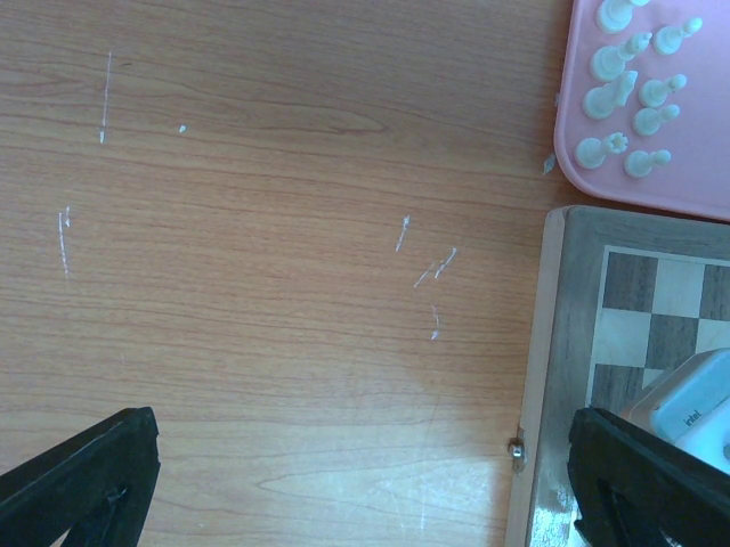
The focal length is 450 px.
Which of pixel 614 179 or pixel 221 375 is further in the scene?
pixel 614 179

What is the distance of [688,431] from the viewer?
130 millimetres

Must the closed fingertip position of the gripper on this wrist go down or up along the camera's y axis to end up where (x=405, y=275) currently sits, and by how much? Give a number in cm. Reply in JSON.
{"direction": "up", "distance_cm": 3.5}

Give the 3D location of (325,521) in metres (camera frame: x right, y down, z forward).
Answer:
(-0.019, 0.137, 0.247)

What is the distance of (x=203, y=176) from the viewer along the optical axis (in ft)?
0.768

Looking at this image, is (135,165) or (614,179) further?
(614,179)

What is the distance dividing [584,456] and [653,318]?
0.193 meters

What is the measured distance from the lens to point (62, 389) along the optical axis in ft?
0.745

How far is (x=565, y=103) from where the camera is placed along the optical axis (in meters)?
0.251

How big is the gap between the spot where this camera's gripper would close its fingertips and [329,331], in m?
0.151

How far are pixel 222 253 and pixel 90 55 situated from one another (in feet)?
0.395

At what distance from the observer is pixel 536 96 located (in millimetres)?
257

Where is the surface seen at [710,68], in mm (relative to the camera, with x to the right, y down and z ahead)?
(212, -125, 267)

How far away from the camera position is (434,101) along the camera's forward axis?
0.818ft

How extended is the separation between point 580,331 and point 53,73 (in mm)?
304

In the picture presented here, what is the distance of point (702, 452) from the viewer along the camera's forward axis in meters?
0.127

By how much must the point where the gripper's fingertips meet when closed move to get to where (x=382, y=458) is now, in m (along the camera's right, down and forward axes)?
(0.012, 0.069, 0.155)

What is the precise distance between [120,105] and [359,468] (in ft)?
0.764

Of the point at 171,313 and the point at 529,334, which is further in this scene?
the point at 529,334

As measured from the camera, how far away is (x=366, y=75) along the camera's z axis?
24.4 centimetres

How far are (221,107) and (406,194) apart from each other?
10.9 cm

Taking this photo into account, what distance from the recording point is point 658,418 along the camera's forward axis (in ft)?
0.438

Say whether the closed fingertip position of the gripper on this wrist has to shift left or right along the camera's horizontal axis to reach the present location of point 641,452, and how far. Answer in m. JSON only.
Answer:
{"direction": "right", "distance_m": 0.045}

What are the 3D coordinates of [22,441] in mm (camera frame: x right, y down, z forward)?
(-173, 85, 225)

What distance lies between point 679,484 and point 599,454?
0.81 inches
